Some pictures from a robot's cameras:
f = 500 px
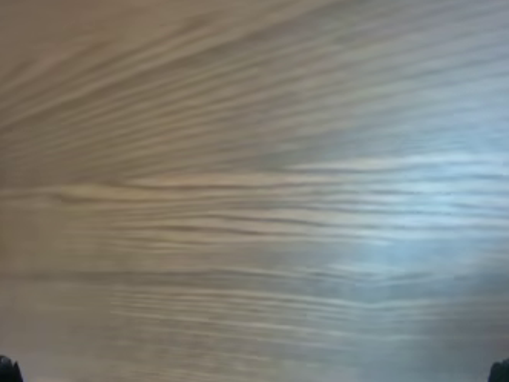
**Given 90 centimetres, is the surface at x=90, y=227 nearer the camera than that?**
yes

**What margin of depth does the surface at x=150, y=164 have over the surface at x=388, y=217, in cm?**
7.7 centimetres

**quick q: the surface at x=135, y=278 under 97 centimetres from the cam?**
yes

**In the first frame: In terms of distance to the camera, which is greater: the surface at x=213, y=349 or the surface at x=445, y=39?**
the surface at x=213, y=349

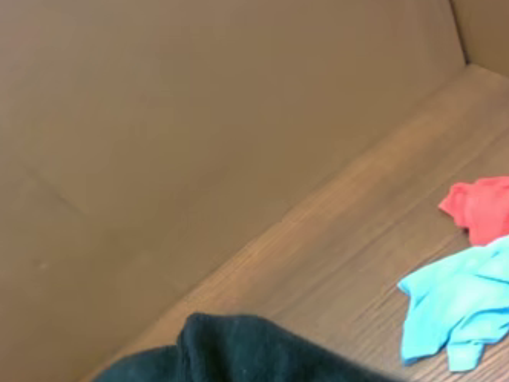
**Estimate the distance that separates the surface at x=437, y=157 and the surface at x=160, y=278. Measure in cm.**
50.7 centimetres

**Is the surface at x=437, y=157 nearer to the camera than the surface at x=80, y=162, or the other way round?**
the surface at x=80, y=162

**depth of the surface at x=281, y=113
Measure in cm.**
79.0 centimetres

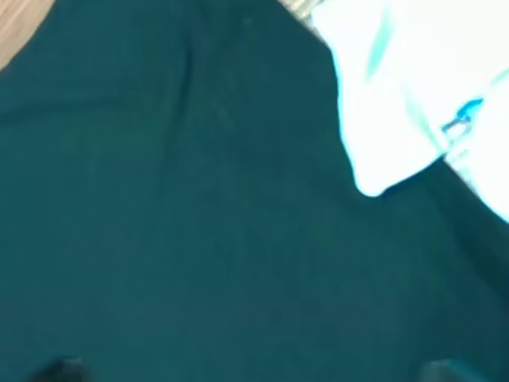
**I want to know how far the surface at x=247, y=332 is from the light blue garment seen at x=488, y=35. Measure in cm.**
23.6 centimetres

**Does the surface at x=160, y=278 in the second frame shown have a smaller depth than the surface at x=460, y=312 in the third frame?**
no

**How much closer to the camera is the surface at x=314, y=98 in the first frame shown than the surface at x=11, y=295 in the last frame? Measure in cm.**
9.0 centimetres

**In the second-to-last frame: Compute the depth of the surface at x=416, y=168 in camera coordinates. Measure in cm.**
82.3 centimetres

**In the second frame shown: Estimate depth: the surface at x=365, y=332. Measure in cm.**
68.2 centimetres

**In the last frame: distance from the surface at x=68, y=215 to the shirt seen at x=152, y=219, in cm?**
8.4 centimetres

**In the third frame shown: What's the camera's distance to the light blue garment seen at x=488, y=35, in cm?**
27.5 centimetres

